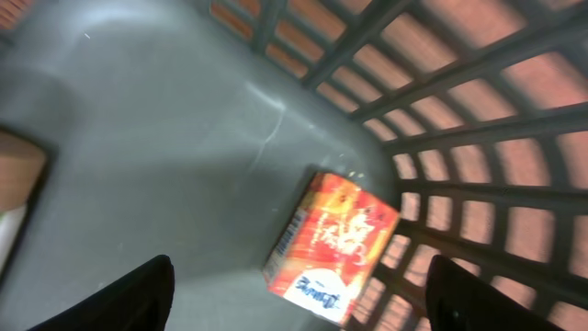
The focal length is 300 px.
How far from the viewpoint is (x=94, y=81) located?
6.46 inches

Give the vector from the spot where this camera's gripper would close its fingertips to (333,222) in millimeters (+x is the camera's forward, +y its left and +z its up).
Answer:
(76, -23, 1)

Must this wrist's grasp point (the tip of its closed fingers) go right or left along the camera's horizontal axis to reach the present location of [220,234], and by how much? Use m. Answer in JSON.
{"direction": "left", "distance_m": 0.045}

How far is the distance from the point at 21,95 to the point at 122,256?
10.0cm

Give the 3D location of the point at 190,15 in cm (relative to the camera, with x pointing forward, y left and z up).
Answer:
(17.1, 6.1, 8.7)

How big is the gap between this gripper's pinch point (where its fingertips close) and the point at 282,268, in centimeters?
7.5

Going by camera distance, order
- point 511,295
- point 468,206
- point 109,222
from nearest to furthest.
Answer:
point 511,295
point 468,206
point 109,222

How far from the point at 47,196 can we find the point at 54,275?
44 millimetres

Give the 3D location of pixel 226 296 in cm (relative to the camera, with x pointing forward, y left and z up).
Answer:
(18.5, 4.3, -8.1)

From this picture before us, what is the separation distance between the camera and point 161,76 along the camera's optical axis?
171 mm

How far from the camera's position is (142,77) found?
16.9 centimetres

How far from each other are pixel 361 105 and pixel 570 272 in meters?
0.11

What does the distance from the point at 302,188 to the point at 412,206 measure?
6.8 centimetres

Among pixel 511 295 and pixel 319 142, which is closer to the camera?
pixel 511 295

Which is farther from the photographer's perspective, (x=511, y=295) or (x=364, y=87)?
(x=364, y=87)

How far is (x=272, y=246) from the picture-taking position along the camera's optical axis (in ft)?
0.62

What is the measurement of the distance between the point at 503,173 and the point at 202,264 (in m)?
0.17

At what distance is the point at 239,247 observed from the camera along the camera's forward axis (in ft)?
0.61

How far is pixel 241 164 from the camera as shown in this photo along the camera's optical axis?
0.599 ft

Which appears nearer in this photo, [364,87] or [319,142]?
[364,87]

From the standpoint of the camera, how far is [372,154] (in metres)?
0.19

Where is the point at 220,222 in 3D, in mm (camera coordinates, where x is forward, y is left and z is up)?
(181, 46, -34)

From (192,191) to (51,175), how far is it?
7.4 cm

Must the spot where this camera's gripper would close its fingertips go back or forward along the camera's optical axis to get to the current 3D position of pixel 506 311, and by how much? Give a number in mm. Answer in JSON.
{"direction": "back", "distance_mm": 35}

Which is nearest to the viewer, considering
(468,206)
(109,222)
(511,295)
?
(511,295)

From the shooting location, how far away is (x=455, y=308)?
0.08m

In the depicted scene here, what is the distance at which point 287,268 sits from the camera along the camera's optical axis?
166 millimetres
